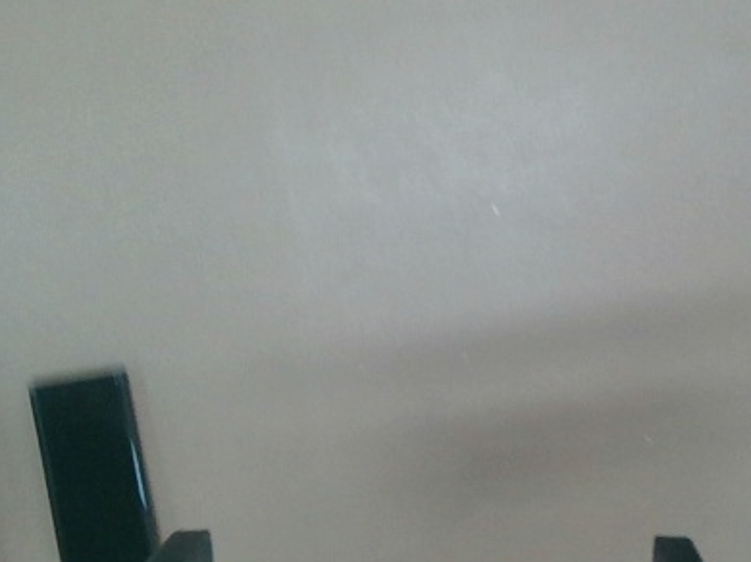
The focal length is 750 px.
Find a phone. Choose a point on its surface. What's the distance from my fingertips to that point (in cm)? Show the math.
Where the fingertips would meet: pixel (441, 553), depth ~ 16.4 cm
Phone: pixel (85, 412), depth ~ 55.3 cm
Ahead = object depth - fingertip depth = 55.3 - 16.4 = 38.9 cm
Right of the fingertips ~ -29.2 cm
Down from the fingertips ~ 3.8 cm
Straight-line distance = sqrt(ahead**2 + right**2 + down**2) = sqrt(38.9**2 + (-29.2)**2 + 3.8**2) = 48.8 cm
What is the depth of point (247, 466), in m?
0.557
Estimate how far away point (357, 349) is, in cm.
54.9
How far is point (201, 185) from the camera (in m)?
0.542
